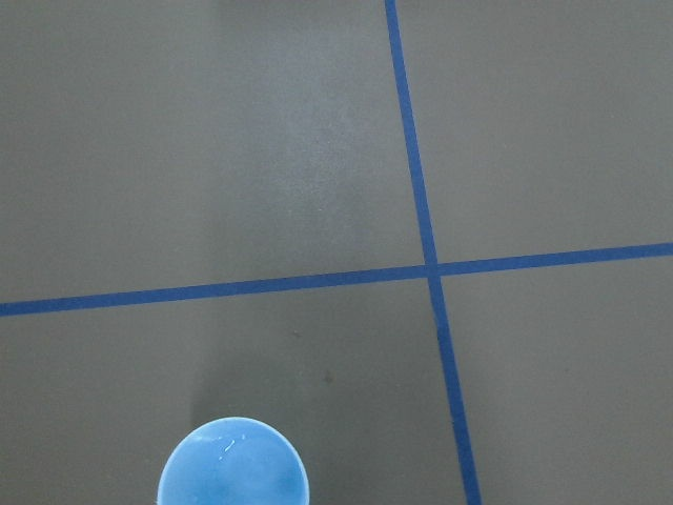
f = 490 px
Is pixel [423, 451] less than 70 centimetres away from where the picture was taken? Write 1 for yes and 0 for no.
1

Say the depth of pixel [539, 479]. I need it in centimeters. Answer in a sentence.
It's about 32.8 centimetres away.

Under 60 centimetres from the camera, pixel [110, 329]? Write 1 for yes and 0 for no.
1

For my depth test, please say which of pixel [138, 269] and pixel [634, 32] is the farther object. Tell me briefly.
Pixel [634, 32], I'd say.

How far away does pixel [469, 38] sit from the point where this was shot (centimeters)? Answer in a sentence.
The camera is 44.5 centimetres from pixel [469, 38].

